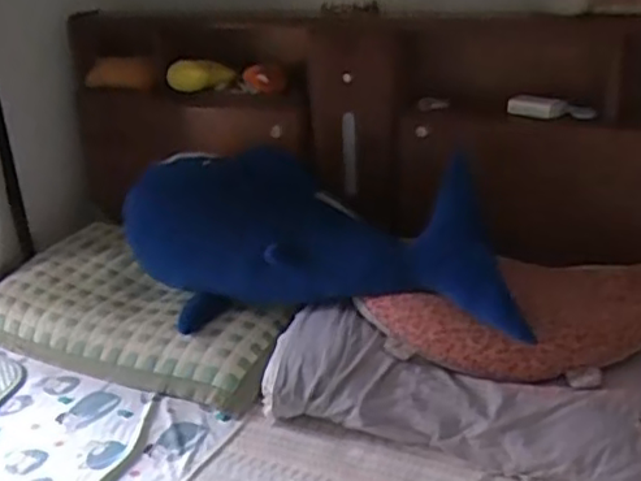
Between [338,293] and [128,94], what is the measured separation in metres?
0.70

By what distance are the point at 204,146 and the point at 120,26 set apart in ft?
1.00

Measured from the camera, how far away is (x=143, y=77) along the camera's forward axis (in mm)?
1612

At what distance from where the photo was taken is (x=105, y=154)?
1742 millimetres

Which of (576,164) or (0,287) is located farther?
(0,287)

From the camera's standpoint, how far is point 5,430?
127.1 centimetres

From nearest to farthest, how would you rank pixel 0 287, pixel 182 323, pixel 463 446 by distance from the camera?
pixel 463 446 → pixel 182 323 → pixel 0 287

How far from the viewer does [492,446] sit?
1.11 meters

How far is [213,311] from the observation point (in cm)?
148.1

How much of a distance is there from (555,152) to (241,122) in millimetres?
640

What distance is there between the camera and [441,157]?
1.42 meters

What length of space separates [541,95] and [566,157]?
131mm

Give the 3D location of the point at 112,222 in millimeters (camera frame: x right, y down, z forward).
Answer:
(-502, -42, 1807)

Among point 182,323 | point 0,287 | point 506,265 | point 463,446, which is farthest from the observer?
point 0,287

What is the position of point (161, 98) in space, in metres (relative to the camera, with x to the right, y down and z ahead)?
(-0.347, -0.311, 1.638)

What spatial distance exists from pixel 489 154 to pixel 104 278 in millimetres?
831

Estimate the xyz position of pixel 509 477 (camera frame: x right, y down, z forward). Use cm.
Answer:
(27.5, 34.6, 109.7)

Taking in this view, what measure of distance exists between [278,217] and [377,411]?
42.9cm

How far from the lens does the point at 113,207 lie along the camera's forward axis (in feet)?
5.96

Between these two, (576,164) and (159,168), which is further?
(159,168)

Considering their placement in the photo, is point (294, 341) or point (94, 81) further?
point (94, 81)

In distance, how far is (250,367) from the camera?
1343 millimetres

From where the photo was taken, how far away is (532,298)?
118.6 centimetres
